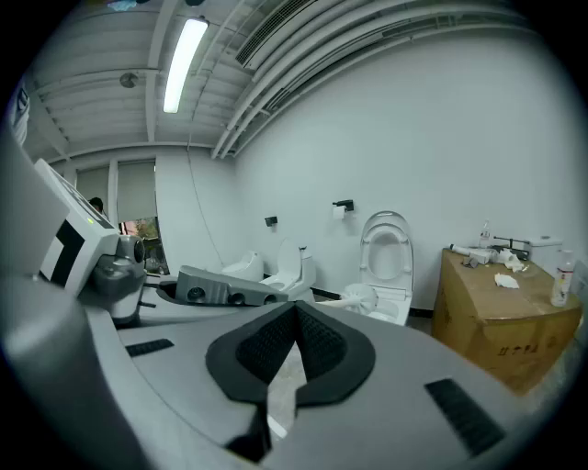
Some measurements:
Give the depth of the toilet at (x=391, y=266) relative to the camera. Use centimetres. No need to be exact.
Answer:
84 centimetres
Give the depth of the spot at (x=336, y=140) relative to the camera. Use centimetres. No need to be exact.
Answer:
121 centimetres
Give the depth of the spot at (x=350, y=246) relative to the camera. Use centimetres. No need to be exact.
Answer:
134 centimetres
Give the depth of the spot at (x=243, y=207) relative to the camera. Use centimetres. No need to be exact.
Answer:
273 centimetres
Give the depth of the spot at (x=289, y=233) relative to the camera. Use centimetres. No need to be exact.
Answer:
191 centimetres
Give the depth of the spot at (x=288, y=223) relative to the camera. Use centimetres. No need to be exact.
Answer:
189 centimetres
